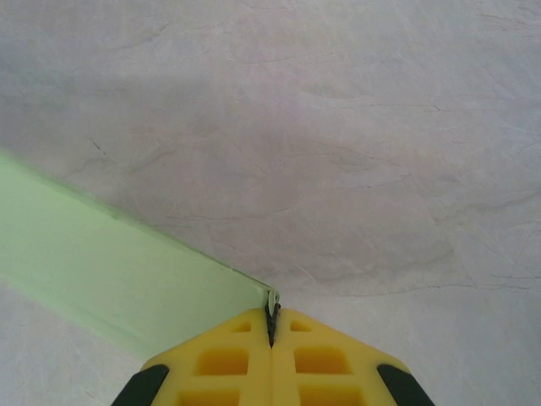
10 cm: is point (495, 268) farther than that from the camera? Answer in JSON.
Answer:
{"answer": true}
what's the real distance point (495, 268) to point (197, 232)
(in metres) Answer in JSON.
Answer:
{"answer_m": 0.199}
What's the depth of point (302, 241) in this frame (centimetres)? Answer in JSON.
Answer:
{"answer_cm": 22.9}
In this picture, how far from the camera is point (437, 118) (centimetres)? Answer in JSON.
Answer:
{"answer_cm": 25.4}
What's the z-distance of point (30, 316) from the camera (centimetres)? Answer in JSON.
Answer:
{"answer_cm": 22.8}
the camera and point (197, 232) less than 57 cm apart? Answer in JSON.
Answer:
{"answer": true}
